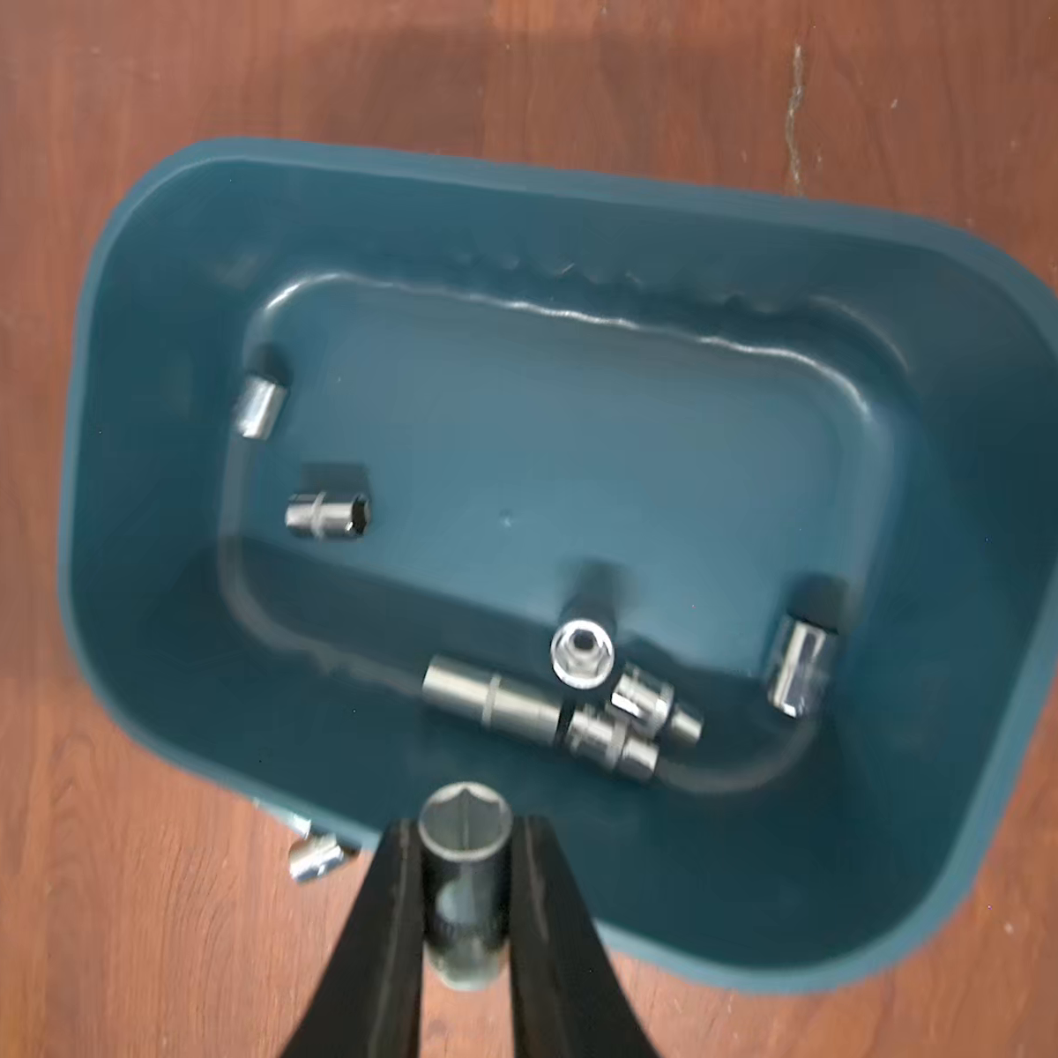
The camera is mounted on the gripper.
**Question:** I'd like the real length of the steel socket, please.
**Answer:** Roughly 30 mm at its longest.

**Question:** I'm curious how wide the steel socket is.
**Answer:** I'd put it at 11 mm.

**Question:** Which has the larger distance to the camera, the teal storage box or the steel socket?
**Answer:** Looks like the teal storage box.

